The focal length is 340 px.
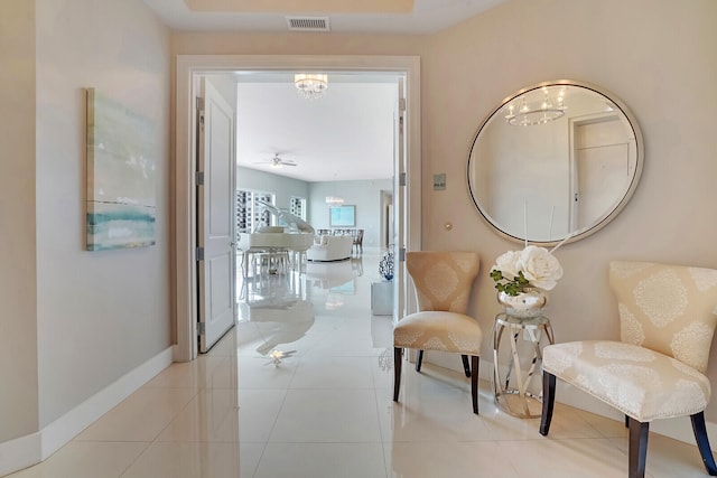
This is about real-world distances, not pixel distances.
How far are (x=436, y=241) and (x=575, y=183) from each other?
3.15 ft

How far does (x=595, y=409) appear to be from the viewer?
1.96 m

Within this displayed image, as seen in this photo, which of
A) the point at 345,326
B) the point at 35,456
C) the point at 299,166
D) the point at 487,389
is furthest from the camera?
the point at 299,166

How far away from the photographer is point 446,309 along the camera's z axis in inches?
93.4

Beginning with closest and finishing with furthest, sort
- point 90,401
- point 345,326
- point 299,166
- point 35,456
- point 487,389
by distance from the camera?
1. point 35,456
2. point 90,401
3. point 487,389
4. point 345,326
5. point 299,166

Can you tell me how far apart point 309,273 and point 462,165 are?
219 inches

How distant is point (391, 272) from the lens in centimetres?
443

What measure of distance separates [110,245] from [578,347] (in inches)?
99.4

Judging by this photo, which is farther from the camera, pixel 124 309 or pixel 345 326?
pixel 345 326

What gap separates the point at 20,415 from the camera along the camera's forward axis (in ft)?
4.91

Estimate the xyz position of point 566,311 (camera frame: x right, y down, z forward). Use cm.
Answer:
(126, 44, 208)

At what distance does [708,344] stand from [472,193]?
4.64 ft

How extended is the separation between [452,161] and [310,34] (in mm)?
1449

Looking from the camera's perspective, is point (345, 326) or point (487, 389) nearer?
point (487, 389)

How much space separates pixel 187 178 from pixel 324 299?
9.32 ft

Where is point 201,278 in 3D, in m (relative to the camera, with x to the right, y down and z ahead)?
(-1.27, 0.32, 2.75)

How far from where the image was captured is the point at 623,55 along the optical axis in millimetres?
1890

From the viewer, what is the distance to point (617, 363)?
4.81ft

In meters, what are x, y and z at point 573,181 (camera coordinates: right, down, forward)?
(1.30, -0.35, 2.07)

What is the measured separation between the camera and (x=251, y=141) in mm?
7430

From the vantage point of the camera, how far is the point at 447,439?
1.71 meters

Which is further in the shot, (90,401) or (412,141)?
(412,141)

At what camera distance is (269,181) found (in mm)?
11953
